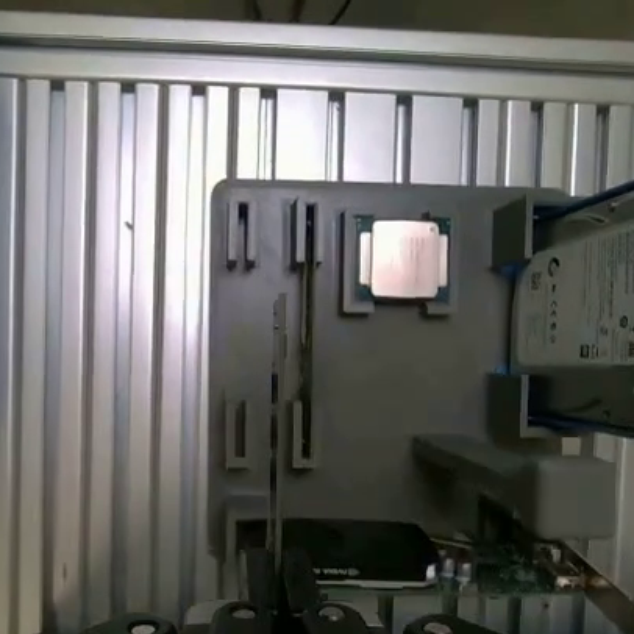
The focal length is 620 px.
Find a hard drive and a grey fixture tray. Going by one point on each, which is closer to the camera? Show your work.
Hard drive: pixel (616, 305), depth ≈ 26.2 cm
Grey fixture tray: pixel (384, 406), depth ≈ 35.3 cm
Compare the depths: 26.2 < 35.3
Closer to the camera: hard drive
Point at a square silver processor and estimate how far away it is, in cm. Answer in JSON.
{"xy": [403, 258], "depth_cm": 33.7}
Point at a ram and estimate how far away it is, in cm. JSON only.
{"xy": [274, 408], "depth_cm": 34.7}
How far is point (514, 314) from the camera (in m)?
0.344
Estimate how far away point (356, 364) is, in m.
0.351
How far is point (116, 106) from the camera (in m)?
0.350
